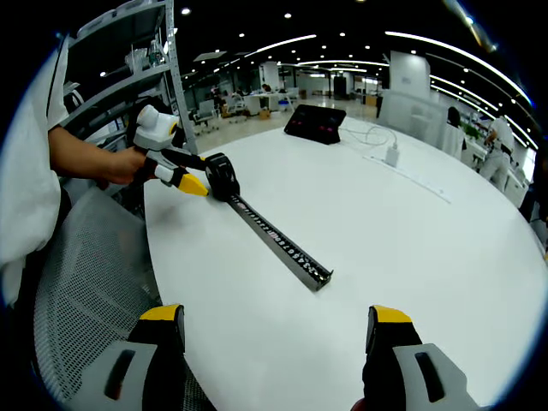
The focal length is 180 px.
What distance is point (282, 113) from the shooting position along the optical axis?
3.857 metres

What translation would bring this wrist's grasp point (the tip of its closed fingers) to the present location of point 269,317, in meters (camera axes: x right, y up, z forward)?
(-0.012, -0.048, 0.054)

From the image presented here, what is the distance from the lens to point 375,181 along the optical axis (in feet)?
1.176

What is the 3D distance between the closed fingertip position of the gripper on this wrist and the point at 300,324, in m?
0.073

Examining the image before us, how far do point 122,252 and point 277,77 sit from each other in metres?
6.046

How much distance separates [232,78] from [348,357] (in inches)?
251.04

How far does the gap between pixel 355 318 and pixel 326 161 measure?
1.200 ft

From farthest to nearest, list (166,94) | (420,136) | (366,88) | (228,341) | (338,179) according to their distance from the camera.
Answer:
(366,88)
(166,94)
(420,136)
(338,179)
(228,341)

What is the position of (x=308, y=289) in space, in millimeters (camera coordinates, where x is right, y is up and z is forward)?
(38, -85, 201)

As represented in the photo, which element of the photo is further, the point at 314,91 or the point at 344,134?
the point at 314,91

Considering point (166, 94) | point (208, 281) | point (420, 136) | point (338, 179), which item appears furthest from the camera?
point (166, 94)

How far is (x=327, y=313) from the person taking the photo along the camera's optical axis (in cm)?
17.6

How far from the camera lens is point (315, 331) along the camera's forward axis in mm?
163

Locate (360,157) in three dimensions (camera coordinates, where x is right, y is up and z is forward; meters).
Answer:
(0.231, 0.168, 0.445)

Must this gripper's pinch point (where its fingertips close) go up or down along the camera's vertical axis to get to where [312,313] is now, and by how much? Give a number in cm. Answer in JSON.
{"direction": "down", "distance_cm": 4.5}

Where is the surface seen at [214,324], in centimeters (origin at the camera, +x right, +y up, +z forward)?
(-7.1, -12.2, 17.2)

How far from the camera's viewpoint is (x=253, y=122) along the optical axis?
3.510 meters

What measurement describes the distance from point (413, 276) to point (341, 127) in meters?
0.694

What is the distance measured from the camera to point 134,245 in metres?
0.275

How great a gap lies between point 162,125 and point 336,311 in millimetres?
367

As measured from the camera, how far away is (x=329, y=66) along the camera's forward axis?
4.093m

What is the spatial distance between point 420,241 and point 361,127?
68.0 cm

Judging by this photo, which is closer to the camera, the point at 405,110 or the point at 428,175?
the point at 428,175

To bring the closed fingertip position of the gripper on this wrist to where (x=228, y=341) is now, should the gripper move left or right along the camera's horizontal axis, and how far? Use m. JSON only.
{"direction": "left", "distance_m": 0.056}

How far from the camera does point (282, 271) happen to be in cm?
22.1

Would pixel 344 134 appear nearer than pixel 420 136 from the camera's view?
Yes

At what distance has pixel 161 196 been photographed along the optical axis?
40.1cm
